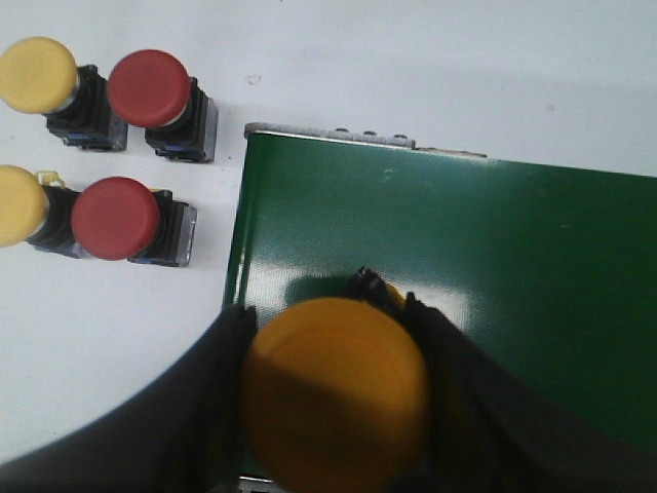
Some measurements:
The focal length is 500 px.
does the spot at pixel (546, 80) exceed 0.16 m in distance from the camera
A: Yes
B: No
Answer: A
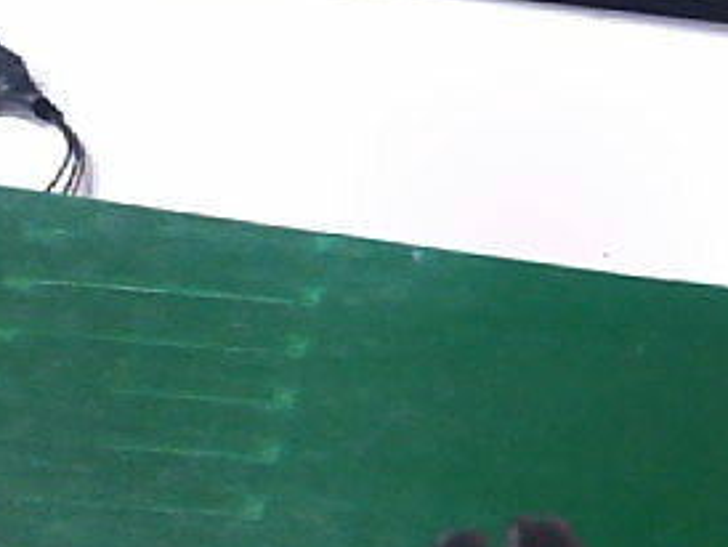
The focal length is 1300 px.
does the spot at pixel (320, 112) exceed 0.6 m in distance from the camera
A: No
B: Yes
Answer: A
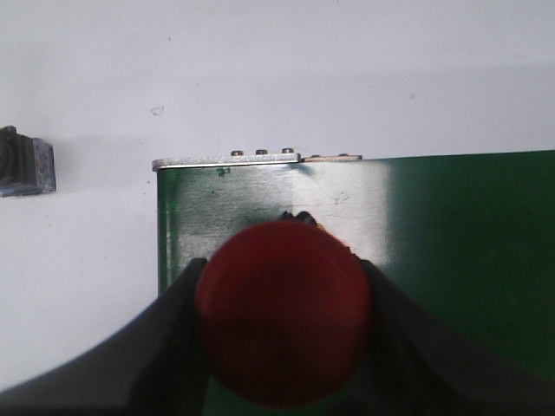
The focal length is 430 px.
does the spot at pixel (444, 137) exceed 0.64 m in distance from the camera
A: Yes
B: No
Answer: B
